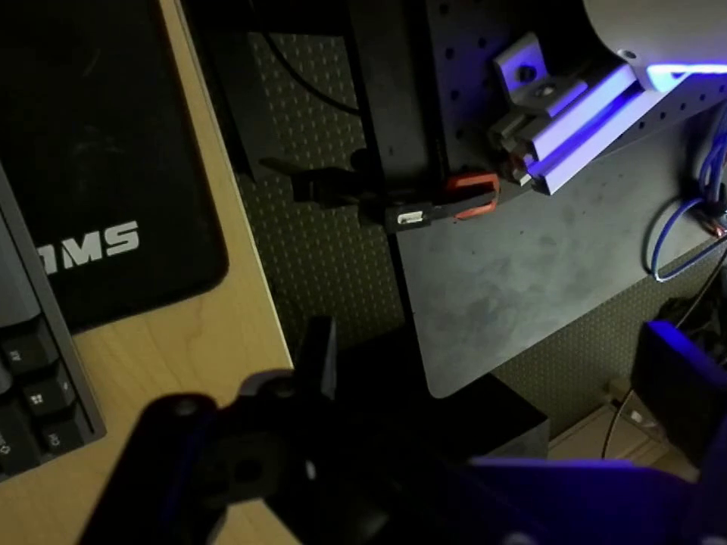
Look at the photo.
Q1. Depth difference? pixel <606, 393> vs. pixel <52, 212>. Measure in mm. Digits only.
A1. 1839

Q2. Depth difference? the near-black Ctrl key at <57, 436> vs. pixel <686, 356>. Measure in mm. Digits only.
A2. 131

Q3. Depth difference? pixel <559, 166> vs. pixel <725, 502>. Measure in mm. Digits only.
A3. 277

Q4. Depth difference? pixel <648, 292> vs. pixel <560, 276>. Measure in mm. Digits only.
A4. 1498

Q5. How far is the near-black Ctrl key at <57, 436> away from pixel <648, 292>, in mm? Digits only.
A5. 2083

